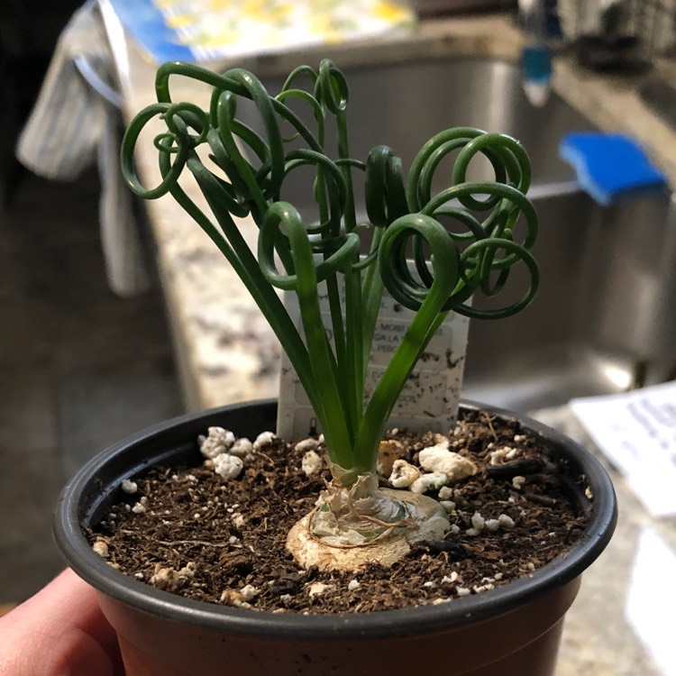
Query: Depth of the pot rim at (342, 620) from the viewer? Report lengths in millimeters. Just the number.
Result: 244
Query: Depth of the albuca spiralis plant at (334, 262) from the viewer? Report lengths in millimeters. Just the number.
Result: 246
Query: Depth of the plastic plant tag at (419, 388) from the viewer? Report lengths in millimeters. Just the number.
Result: 317
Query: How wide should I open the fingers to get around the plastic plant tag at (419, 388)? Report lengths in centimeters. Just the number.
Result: 4.4
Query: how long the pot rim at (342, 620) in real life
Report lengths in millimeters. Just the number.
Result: 101
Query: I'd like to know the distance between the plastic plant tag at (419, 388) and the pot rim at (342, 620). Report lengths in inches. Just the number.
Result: 3.3
